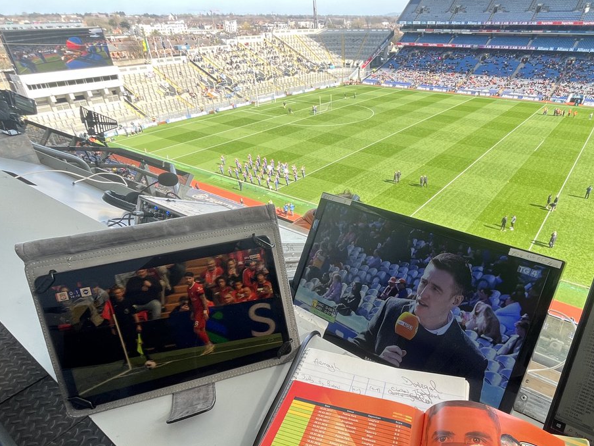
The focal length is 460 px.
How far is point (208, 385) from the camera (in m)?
0.497
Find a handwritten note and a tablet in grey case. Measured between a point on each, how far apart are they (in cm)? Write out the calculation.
Handwritten note: at (379, 379), depth ≈ 46.2 cm
Tablet in grey case: at (162, 305), depth ≈ 48.8 cm
Difference across the image ≈ 24.0 cm
Depth difference = 48.8 - 46.2 = 2.6 cm
Total distance = sqrt(difference across the image^2 + depth difference^2) = sqrt(24.0^2 + 2.6^2) = 24.1 cm
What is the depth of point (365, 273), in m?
0.618
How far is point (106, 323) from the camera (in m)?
0.471
